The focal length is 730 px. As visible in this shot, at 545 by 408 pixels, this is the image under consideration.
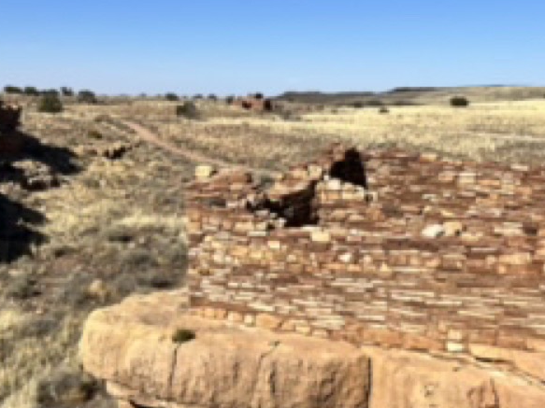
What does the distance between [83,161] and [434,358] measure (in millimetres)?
25556

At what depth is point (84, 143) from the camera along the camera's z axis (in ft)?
108

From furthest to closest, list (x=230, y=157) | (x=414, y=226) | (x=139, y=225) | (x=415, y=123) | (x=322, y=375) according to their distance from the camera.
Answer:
(x=415, y=123) → (x=230, y=157) → (x=139, y=225) → (x=414, y=226) → (x=322, y=375)

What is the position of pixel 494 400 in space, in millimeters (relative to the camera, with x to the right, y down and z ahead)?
(1817, 1601, 6314)

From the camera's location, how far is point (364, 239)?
278 inches

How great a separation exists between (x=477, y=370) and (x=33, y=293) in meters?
11.4

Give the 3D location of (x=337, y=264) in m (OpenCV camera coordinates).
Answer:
(0.62, 0.57, 7.13)

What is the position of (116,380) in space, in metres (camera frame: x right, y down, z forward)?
(-1.58, 1.77, 7.50)

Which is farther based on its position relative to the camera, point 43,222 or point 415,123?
point 415,123

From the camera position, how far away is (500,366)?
21.5 ft

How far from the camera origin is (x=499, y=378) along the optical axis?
6.41 m

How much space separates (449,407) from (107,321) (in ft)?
11.7

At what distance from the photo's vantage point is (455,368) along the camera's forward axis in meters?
6.56

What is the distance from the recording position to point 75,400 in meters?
10.5

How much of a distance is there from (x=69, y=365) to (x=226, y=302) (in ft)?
16.0

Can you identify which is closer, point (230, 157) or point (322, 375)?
point (322, 375)

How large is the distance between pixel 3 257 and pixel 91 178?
9832 mm

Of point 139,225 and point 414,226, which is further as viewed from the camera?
point 139,225

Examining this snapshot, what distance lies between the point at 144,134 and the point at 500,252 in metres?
35.3

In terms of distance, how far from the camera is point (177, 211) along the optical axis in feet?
78.9

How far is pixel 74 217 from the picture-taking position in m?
22.6

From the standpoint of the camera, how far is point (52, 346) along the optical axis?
12.3m

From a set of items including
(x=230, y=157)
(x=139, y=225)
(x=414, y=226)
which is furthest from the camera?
(x=230, y=157)
